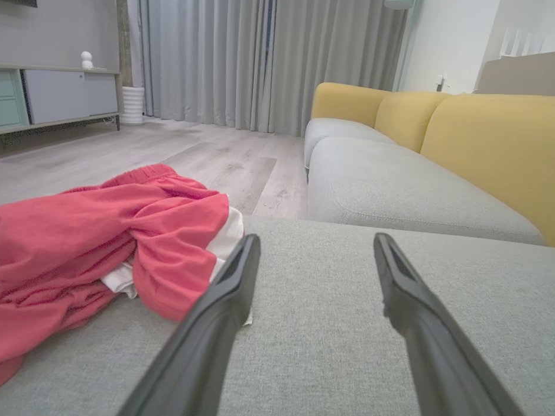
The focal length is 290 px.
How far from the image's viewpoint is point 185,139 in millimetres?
2837

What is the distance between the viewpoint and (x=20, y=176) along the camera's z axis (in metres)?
1.57

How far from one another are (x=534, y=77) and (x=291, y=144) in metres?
2.25

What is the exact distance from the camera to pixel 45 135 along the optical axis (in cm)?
238.1

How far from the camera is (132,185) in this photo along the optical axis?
0.918 feet

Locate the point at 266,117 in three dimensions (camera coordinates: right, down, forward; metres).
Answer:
(-0.122, -1.140, 3.722)

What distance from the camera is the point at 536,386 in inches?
7.54

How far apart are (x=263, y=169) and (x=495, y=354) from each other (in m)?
1.99

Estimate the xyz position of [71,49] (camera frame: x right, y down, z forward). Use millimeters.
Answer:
(-1705, -1319, 2593)

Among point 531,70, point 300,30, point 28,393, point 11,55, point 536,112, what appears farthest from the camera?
point 300,30

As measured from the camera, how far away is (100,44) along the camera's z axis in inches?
115.07

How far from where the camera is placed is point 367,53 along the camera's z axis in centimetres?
336.0

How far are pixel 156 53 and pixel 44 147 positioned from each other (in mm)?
2071

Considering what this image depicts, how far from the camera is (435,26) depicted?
2350 millimetres

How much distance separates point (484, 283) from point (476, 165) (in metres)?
0.93

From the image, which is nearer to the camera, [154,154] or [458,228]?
[458,228]

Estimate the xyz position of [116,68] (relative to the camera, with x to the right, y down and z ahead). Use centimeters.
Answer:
(-159.0, -138.2, 308.3)

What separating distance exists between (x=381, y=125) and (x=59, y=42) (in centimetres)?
269.9

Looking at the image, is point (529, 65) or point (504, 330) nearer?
point (504, 330)

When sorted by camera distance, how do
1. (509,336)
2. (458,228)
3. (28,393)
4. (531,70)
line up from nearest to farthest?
(28,393) < (509,336) < (458,228) < (531,70)

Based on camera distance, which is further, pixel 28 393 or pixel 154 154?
pixel 154 154

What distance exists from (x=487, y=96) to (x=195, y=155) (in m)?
1.90

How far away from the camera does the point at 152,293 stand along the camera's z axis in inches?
9.32
